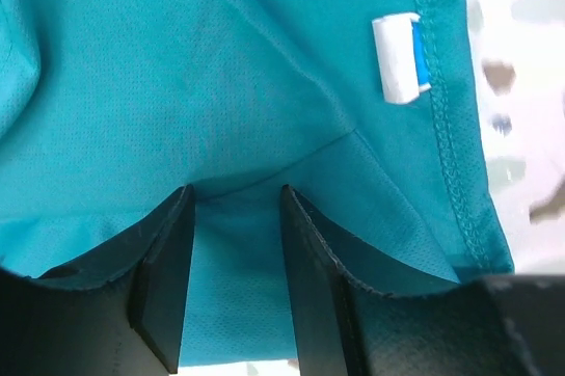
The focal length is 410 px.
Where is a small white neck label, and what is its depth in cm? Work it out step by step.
Pixel: (398, 60)
Edge pixels: (394, 13), (409, 102)
Span in the image = sqrt((409 - 394)**2 + (102 - 13)**2) = 90 px
Real span ~ 2.8 cm
Depth = focal length * real span / span in the image = 410 * 2.8 / 90 = 12.8 cm
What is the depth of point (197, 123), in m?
0.139
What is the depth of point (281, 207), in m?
0.143
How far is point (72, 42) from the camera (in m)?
0.138
